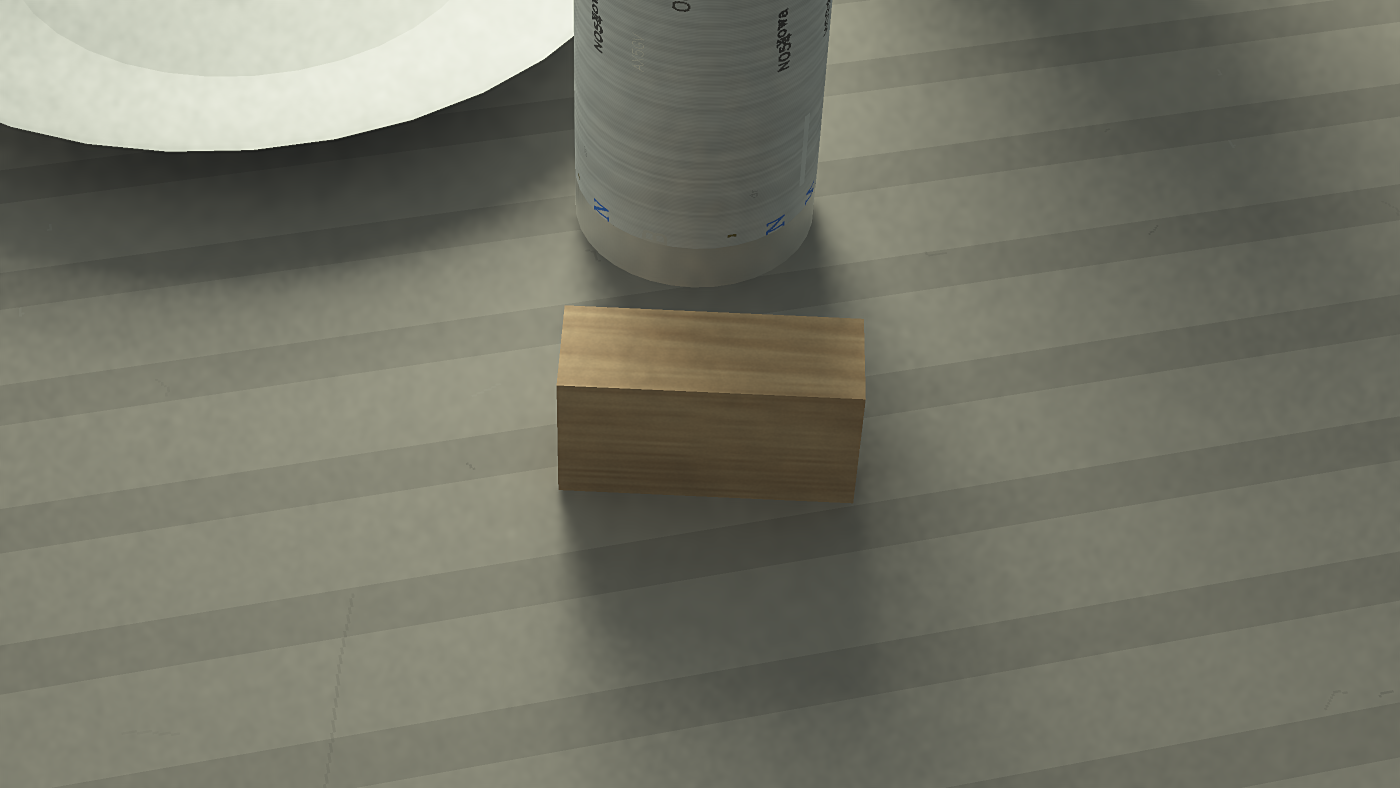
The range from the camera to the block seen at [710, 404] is 23.1 inches.
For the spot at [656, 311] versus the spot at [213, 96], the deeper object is the spot at [213, 96].
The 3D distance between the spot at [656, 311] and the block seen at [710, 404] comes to 1.3 inches.
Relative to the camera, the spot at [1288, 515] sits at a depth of 24.2 inches.
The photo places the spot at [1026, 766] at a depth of 22.0 inches.
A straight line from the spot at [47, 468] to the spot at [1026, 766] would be 10.3 inches long.
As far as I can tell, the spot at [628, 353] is 23.3 inches from the camera.
